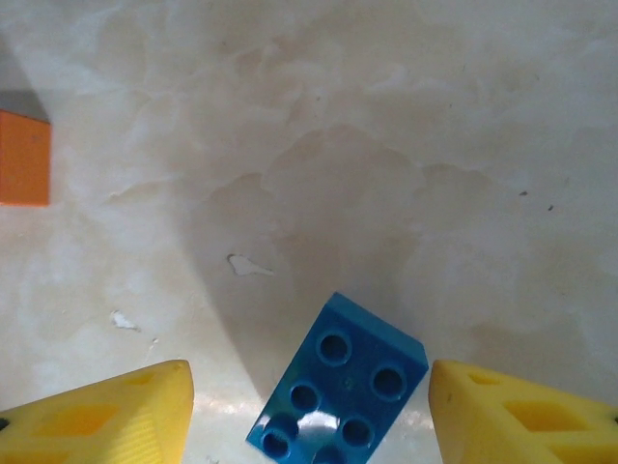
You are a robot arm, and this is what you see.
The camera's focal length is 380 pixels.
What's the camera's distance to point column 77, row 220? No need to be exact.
Its depth is about 140 mm.
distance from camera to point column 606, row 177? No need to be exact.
Estimated at 104 mm.
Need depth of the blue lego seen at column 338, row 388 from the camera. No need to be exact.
Maybe 101 mm.
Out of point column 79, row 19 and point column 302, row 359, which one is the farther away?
The more distant is point column 79, row 19.
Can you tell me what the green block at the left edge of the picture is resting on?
The block at the left edge is orange, not green, and it is resting on a pale, marbled surface.
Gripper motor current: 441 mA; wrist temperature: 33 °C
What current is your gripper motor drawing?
My gripper motor is drawing 441 mA.
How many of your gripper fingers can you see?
Two of my gripper fingers are visible.
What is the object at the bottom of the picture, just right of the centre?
A blue toy brick with round studs
